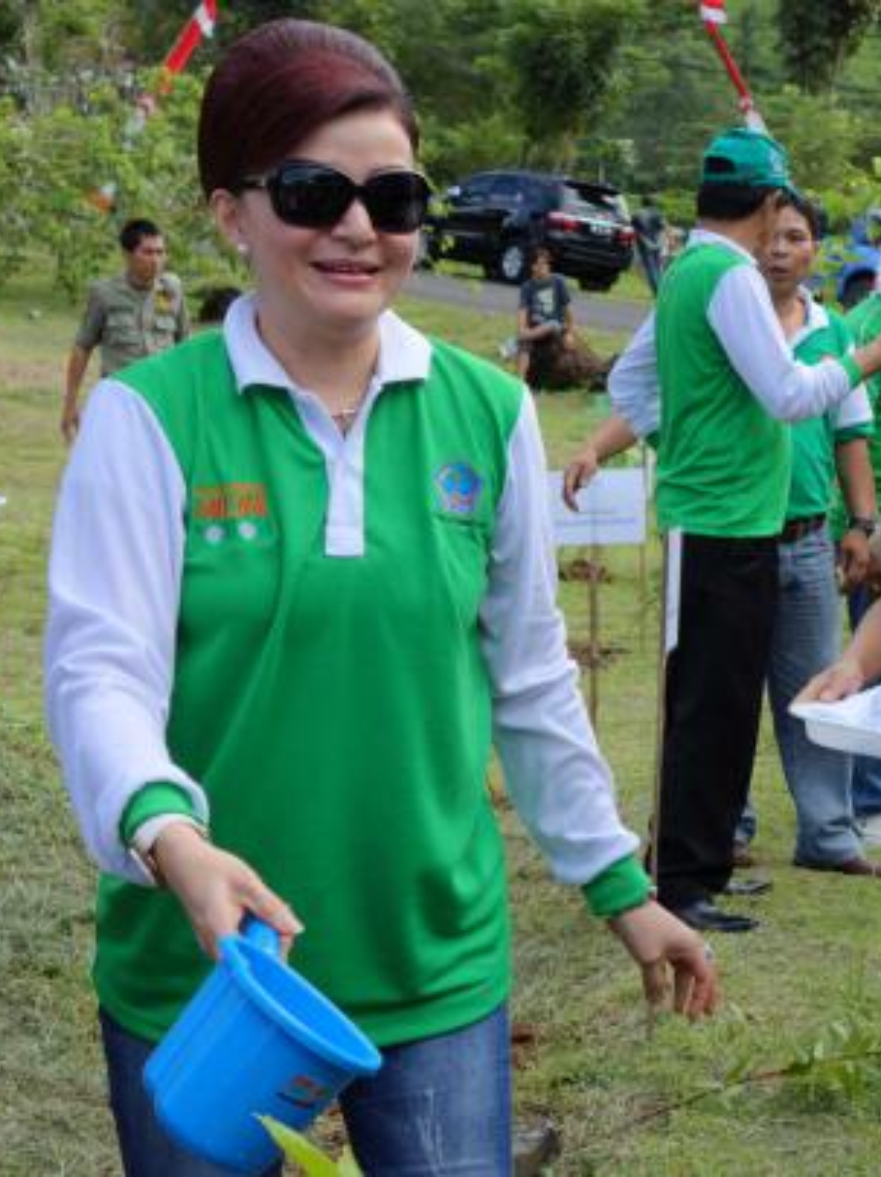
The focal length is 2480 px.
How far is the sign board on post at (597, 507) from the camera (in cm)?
737.5
